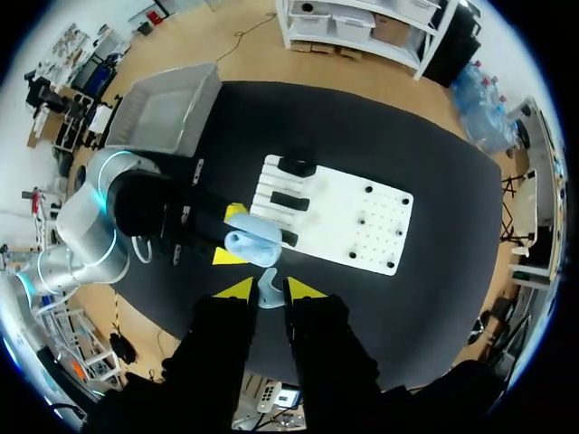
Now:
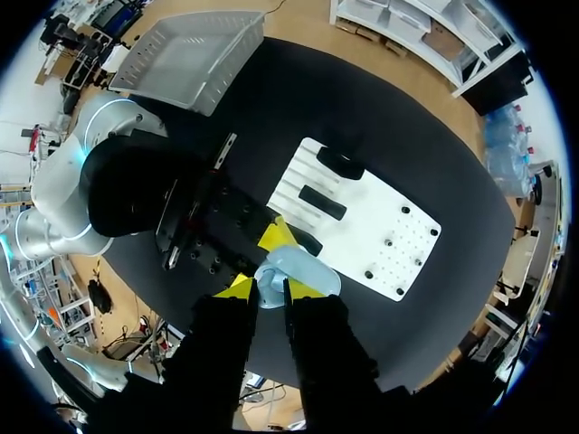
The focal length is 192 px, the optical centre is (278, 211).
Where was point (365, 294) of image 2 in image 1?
[353, 274]
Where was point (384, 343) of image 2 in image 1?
[394, 322]
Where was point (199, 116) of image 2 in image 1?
[183, 158]
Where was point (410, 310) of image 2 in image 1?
[409, 282]
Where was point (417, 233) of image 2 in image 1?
[388, 207]
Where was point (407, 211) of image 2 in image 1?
[370, 189]
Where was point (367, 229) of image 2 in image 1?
[337, 214]
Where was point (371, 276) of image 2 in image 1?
[355, 255]
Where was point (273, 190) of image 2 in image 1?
[251, 202]
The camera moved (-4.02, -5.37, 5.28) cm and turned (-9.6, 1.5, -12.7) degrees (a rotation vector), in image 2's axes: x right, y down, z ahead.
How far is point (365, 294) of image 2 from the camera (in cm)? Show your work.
In image 1: (353, 274)
Lens distortion: too large to triangulate
Depth by eye ≈ 28.5 cm
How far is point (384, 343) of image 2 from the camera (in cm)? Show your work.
In image 1: (394, 322)
Lens distortion: too large to triangulate
Depth by eye ≈ 28.5 cm
